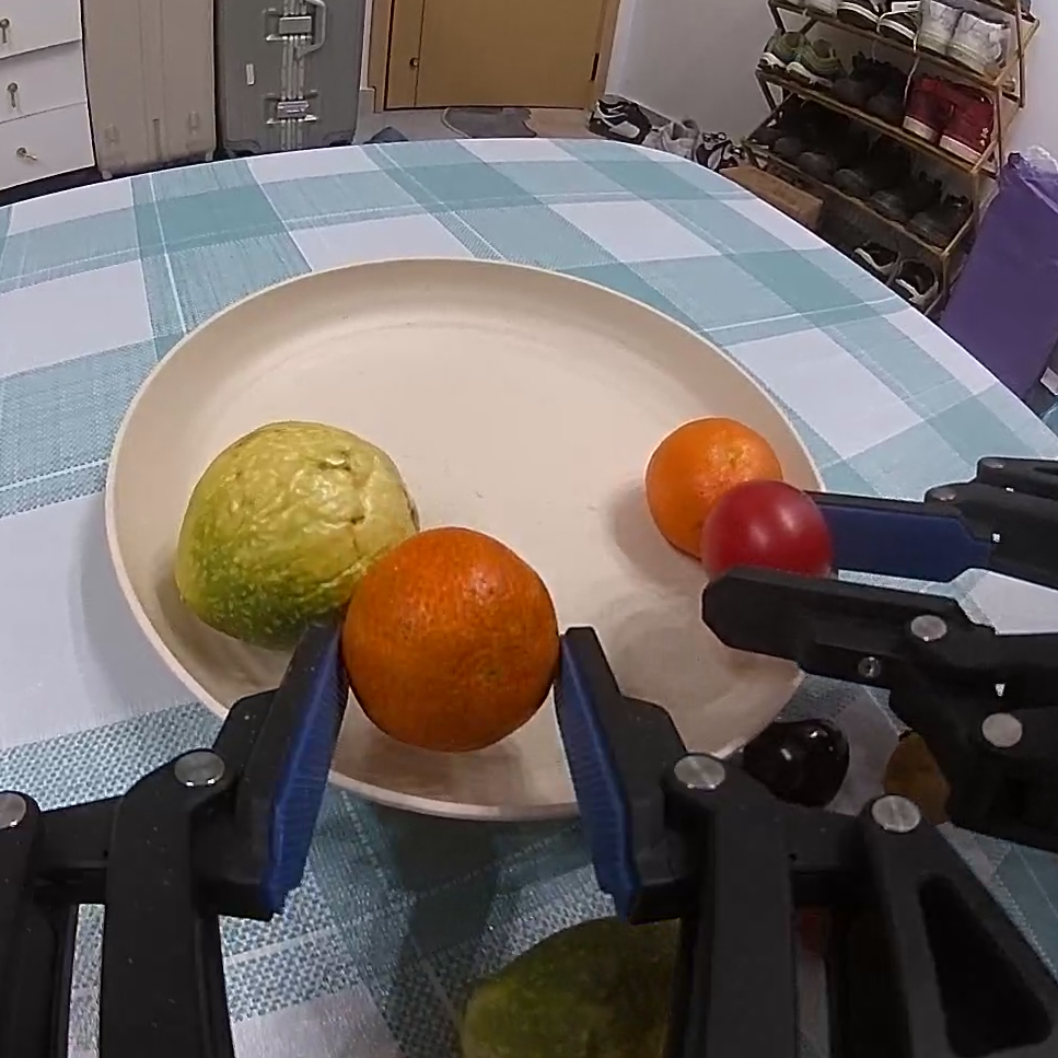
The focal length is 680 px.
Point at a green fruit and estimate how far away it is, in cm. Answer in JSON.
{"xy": [294, 510], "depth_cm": 12.4}
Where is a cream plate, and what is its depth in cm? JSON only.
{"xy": [520, 396], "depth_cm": 22.2}
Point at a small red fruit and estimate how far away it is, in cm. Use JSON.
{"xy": [763, 525], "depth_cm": 13.2}
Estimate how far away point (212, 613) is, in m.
0.127
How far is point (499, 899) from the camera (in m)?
0.116
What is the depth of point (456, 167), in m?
0.393
